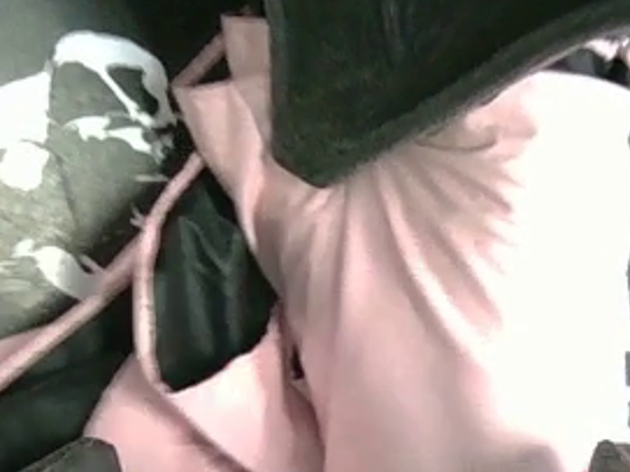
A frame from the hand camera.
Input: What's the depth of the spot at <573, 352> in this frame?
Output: 15.6 centimetres.
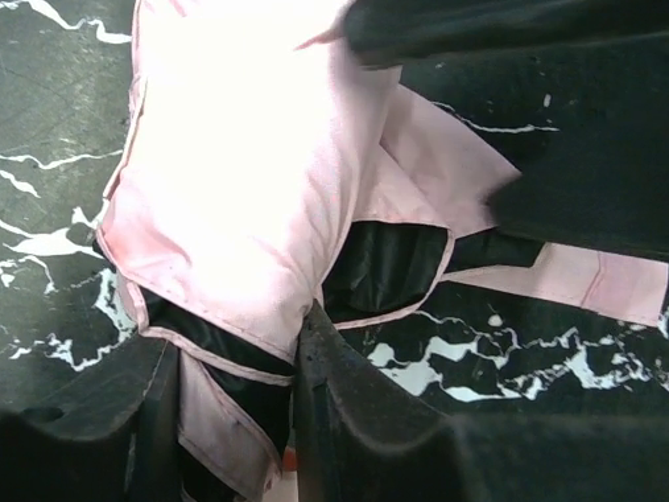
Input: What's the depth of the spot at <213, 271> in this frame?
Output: 10.9 centimetres.
